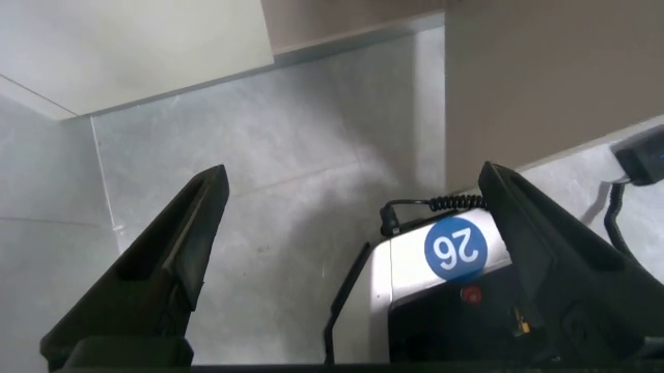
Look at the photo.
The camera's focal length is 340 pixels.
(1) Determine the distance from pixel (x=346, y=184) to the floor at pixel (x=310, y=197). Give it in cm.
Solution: about 8.1cm
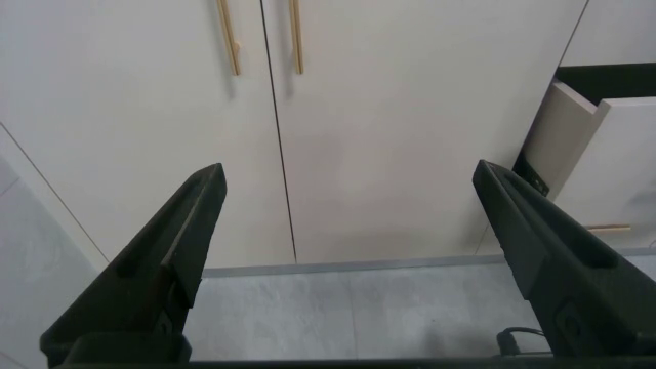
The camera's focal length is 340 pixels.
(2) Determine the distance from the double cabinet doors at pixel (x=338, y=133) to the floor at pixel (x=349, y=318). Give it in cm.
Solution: about 43.2cm
